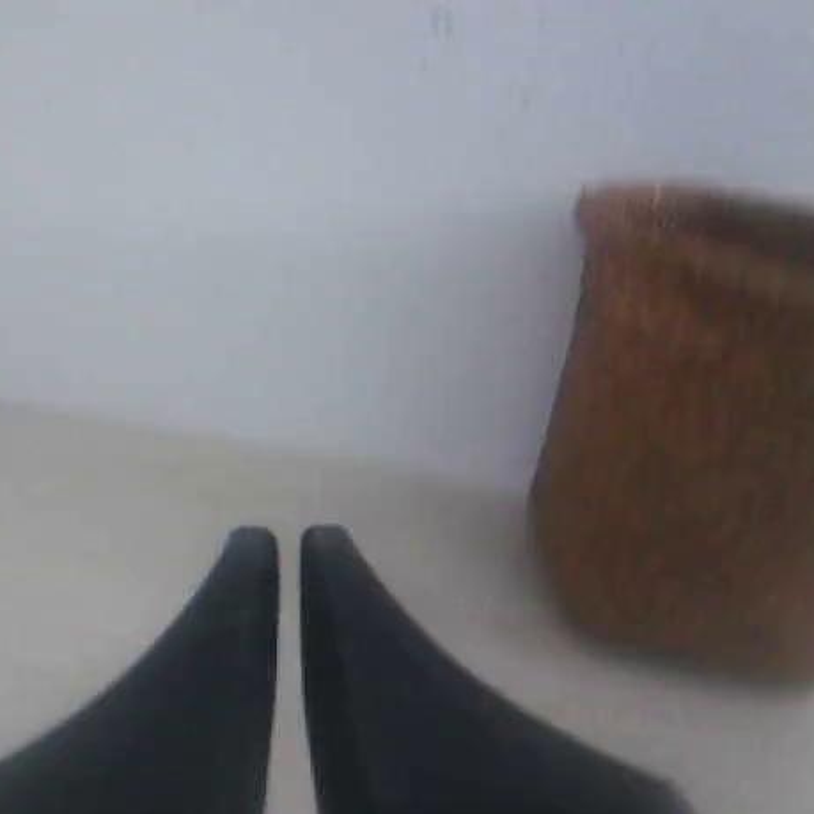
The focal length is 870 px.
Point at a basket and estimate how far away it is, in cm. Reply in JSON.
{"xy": [696, 504], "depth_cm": 47.9}
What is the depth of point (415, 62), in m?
0.601
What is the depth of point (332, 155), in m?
0.628
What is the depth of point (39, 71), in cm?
62.0
